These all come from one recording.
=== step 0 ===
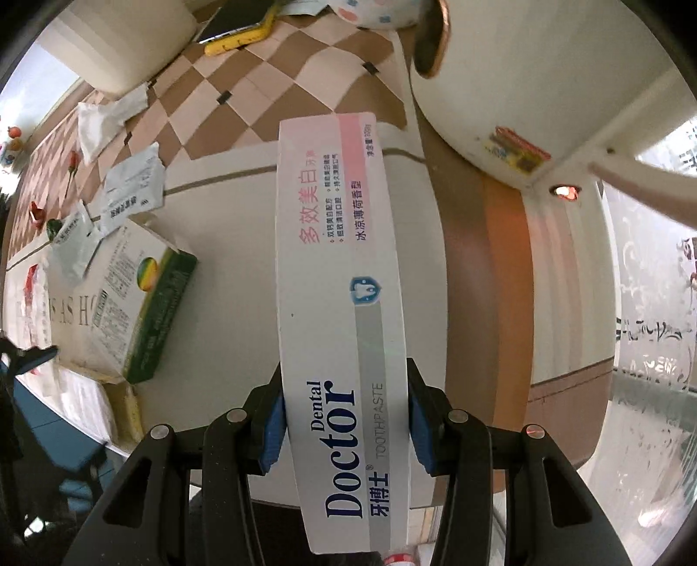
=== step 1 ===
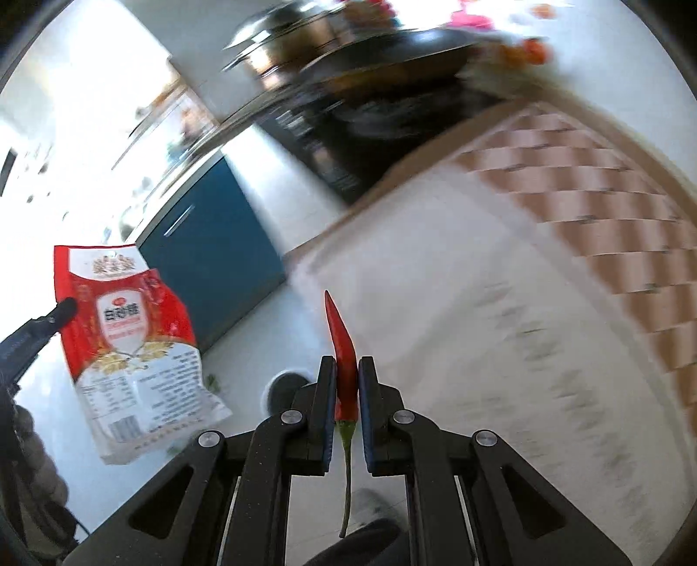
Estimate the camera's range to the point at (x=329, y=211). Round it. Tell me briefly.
0.36 m, roughly.
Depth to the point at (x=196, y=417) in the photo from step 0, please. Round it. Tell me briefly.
Looks like 0.14 m.
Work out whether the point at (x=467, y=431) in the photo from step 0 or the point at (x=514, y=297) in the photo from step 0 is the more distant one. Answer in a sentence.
My answer is the point at (x=514, y=297) in the photo from step 0.
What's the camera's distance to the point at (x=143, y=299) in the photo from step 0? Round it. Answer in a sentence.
That's 0.14 m.
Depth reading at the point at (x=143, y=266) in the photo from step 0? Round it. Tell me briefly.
Close to 0.14 m.
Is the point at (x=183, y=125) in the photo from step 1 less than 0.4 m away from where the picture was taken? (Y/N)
N
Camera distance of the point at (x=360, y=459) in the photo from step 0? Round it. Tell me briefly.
0.09 m or so.
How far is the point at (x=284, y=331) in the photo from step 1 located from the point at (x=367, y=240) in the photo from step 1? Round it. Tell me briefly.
Somewhere around 1.03 m.
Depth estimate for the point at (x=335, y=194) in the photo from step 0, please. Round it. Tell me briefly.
Close to 0.10 m.
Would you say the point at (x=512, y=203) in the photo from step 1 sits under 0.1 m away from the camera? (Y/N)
N
